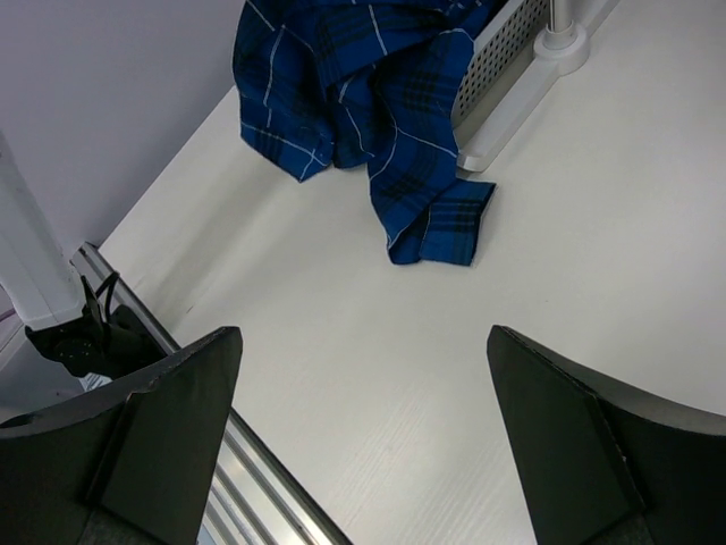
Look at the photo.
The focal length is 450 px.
**Question:** Based on this wrist cam shot, is the plaid shirt at pixel <348, 82> left of where the TCP is now?
**Answer:** Yes.

**Question:** What's the approach distance from the fingertips to the plaid shirt at pixel <348, 82>, in cm? Tell me briefly.
**Answer:** About 36.6 cm, forward only.

